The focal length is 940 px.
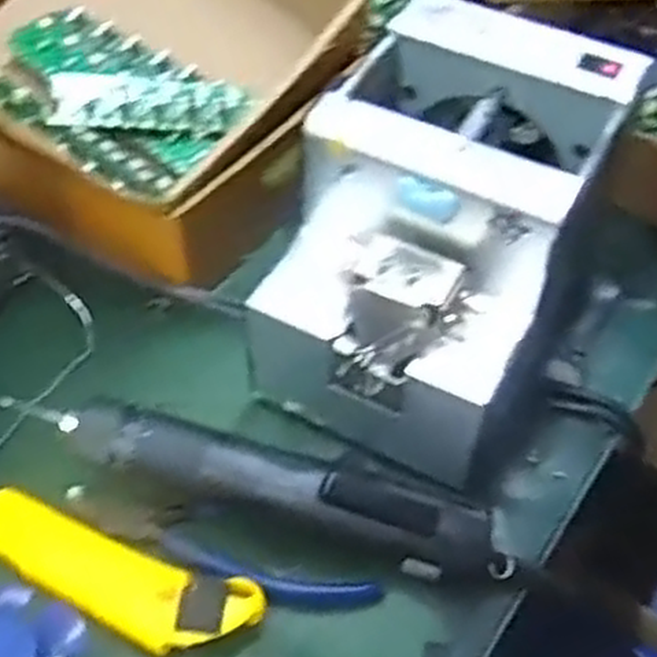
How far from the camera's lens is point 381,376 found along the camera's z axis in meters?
0.427

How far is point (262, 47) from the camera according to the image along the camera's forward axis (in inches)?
24.60

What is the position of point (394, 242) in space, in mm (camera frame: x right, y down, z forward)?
(30, -40, 439)

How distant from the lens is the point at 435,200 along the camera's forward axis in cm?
41.0

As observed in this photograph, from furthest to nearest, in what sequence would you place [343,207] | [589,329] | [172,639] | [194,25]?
1. [194,25]
2. [589,329]
3. [343,207]
4. [172,639]

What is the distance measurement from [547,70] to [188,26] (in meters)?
0.286

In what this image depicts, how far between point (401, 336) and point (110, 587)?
0.170m

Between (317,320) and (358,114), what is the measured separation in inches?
3.67

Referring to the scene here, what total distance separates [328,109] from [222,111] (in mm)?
150

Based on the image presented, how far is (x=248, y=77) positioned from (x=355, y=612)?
1.187 feet

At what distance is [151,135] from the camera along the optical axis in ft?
1.829

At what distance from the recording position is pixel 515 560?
1.397 feet

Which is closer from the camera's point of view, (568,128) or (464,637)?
(464,637)

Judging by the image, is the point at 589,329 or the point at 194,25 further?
the point at 194,25

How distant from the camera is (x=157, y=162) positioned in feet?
1.832

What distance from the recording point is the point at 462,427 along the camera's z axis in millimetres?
425

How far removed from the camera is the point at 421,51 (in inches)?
18.55

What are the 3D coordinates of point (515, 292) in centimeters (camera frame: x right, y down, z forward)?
(8.4, -1.6, 42.9)

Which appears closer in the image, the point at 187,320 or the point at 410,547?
the point at 410,547

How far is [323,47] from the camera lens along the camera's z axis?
1.837 feet

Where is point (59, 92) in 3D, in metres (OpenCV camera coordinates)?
(-0.153, -0.134, 0.546)

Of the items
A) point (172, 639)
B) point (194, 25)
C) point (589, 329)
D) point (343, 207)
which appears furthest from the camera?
point (194, 25)

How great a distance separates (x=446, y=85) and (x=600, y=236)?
0.478ft
